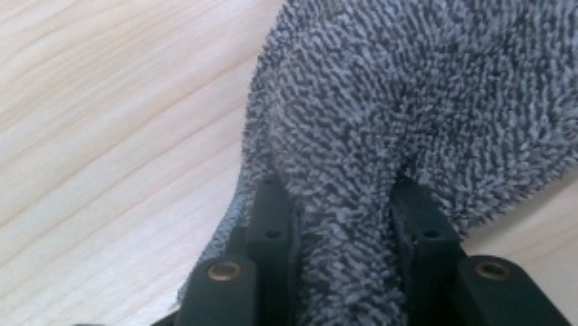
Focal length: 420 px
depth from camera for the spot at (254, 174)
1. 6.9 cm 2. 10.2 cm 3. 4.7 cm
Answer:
2. 10.2 cm
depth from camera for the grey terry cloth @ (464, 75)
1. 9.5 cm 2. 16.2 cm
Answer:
1. 9.5 cm
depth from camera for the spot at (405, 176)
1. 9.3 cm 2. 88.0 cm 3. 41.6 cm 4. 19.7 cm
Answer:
1. 9.3 cm
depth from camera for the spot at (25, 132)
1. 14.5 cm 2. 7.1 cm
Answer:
1. 14.5 cm
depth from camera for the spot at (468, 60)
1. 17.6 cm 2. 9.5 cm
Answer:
2. 9.5 cm
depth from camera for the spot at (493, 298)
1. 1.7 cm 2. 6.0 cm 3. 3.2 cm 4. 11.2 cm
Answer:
2. 6.0 cm
